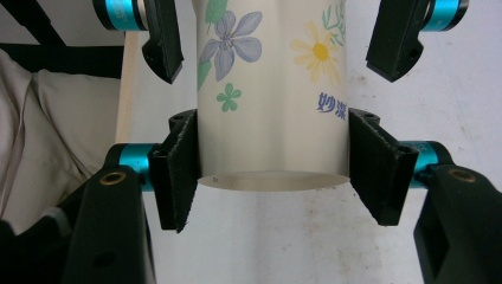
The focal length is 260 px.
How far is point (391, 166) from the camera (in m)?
0.069
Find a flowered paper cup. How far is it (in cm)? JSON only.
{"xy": [272, 85], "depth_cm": 7.0}
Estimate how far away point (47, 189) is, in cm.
31.2
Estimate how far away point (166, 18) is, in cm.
9.5
